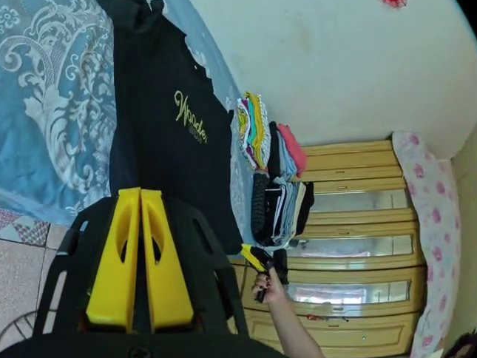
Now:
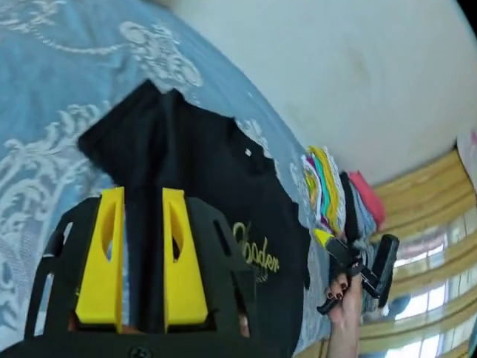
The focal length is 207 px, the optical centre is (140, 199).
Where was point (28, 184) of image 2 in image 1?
[59, 24]
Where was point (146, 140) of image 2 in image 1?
[130, 27]
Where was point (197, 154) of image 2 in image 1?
[159, 50]
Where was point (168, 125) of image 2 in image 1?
[143, 25]
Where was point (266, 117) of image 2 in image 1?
[213, 55]
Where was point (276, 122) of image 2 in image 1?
[220, 62]
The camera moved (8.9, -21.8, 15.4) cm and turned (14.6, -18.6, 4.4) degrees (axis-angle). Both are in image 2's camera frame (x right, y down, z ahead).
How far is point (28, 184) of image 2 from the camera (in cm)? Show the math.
Same point in image 1: (59, 24)
Lens distortion: too large to triangulate
Depth ≈ 25.8 cm
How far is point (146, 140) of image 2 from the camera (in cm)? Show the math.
Same point in image 1: (130, 27)
Lens distortion: too large to triangulate
Depth ≈ 36.5 cm
